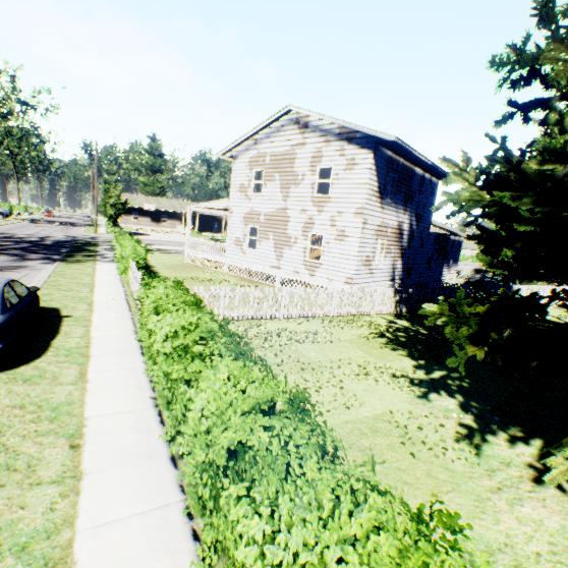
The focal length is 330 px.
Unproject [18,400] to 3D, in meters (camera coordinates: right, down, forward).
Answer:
(-4.63, 2.03, 5.55)

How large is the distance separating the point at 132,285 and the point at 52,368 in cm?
796

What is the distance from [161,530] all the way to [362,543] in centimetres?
268

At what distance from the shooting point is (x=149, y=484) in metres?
4.17

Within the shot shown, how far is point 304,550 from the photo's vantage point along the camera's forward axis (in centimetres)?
193

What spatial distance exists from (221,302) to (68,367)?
17.6ft

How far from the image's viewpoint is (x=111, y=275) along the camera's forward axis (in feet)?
56.4

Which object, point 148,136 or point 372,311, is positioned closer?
point 372,311

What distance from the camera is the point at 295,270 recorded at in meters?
19.0

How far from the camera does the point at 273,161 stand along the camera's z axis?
19641 mm

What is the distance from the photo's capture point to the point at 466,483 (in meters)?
5.06

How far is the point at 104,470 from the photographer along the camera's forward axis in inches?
169

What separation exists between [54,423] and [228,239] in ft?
60.5

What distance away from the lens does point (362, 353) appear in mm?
10142

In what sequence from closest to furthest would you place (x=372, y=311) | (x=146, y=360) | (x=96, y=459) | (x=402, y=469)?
(x=96, y=459) → (x=402, y=469) → (x=146, y=360) → (x=372, y=311)

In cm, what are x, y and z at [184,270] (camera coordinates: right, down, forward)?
(-682, -96, 2221)

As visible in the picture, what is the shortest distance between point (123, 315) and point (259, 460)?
391 inches

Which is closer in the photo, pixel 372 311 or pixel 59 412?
pixel 59 412

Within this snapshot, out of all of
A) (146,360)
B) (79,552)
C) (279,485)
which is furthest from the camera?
(146,360)

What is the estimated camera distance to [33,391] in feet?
19.3

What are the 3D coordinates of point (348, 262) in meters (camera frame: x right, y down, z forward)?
(3.28, -1.13, 16.70)

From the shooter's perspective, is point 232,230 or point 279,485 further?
point 232,230

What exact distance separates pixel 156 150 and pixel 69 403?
73939 millimetres
